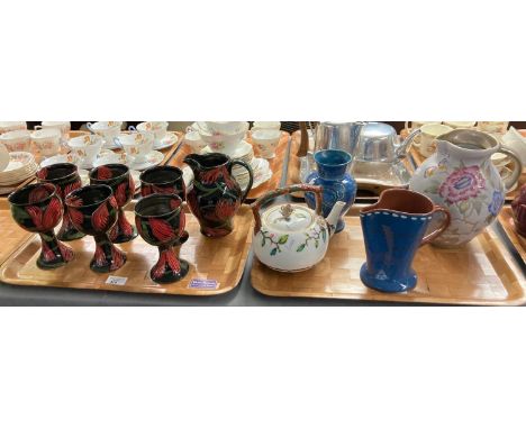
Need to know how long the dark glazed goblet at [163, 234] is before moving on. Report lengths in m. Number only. 0.146
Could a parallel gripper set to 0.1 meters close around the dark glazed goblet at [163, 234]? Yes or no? Yes
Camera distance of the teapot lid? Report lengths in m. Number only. 1.034
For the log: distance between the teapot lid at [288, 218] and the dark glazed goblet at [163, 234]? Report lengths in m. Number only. 0.205
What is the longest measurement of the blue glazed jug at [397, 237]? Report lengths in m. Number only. 0.162
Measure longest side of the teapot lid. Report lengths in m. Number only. 0.086
